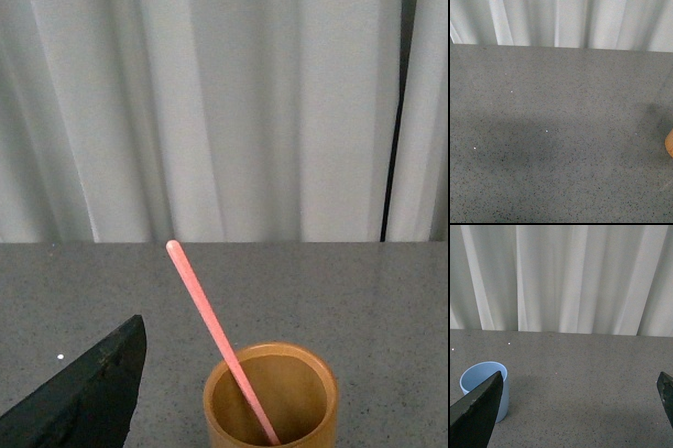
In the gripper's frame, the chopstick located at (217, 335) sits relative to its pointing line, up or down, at 12.7 centimetres down.
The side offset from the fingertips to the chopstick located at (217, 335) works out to 4.9 centimetres to the left.
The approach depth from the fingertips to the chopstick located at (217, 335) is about 13.1 centimetres.
